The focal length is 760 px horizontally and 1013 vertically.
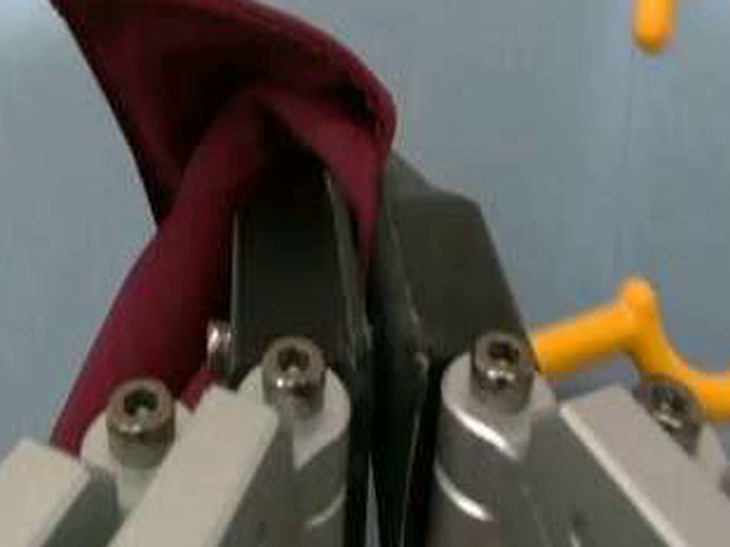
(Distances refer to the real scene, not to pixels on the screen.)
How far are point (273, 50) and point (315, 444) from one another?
0.062 metres

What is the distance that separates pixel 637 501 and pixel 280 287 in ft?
0.169

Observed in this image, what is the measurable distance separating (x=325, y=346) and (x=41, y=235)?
43.5 centimetres

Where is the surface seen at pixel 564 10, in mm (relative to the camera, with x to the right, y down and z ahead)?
(151, -152, 598)

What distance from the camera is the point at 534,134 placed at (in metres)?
0.629

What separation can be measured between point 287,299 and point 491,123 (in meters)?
0.521

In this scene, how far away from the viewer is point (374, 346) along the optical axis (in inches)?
4.32

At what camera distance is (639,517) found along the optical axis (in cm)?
7.5

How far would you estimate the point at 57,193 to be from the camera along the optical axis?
476 mm

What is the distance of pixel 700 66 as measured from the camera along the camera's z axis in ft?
1.907

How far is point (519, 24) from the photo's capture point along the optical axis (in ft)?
1.929

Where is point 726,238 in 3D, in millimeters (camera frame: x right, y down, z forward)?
(262, -21, 595)

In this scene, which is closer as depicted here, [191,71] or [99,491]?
[99,491]

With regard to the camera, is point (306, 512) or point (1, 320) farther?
point (1, 320)

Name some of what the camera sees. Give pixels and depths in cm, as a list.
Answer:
- dark red garment [205, 80]: 13.7 cm

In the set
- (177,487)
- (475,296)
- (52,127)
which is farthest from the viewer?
(52,127)

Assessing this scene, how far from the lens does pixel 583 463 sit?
0.081 m

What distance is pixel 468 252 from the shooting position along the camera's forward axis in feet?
0.375
